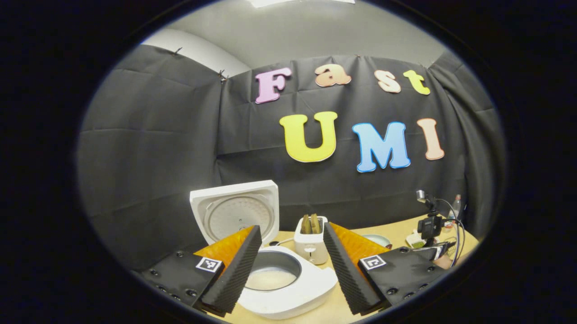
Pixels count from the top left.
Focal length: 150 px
Could you tell me how far apart the toaster at <311, 245> and the tabletop at <396, 231> really are? Round it.
=> Around 21 inches.
How much distance lies between the point at <194, 180> and the point at <317, 150>, point to point? Round it.
=> I get 32 inches.
i need the depth for the point at <244, 98>
Round it.
=> Estimated at 39 inches.
Estimate depth: the tabletop at <396, 231>. Round it.
=> Approximately 21 inches.
Tell me the distance from the viewpoint to the toaster at <311, 245>. Round it.
=> About 18 inches.
What's the distance between the point at <271, 62> and the point at <307, 194>? Round it.
=> roughly 114 inches
What's the camera's distance to the point at <307, 194>? Round it.
=> That's 34 inches.
Please determine whether the point at <174, 172> is closer to the camera than the point at <194, 180>. Return a boolean.
=> True
